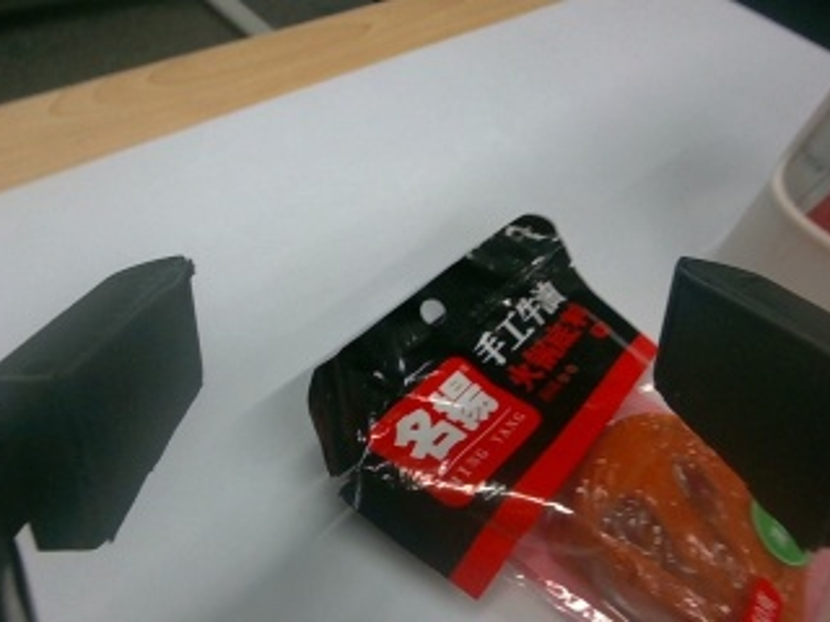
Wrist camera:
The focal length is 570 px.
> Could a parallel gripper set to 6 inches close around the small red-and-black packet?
yes
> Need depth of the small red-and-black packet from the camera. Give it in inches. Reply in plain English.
Estimated at 6.2 inches.
